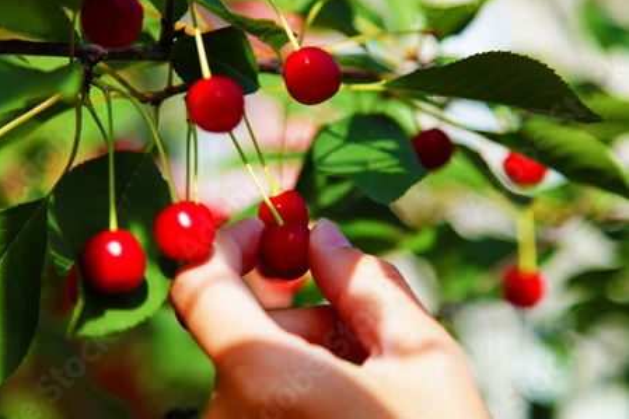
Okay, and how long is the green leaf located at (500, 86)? ~2.8 inches
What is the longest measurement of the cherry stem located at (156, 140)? ~1.5 inches
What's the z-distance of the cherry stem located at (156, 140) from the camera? ~14.3 inches
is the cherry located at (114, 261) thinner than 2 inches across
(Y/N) Y
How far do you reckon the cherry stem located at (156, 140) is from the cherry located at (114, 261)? ~1.6 inches
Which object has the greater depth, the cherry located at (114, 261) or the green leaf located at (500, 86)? The green leaf
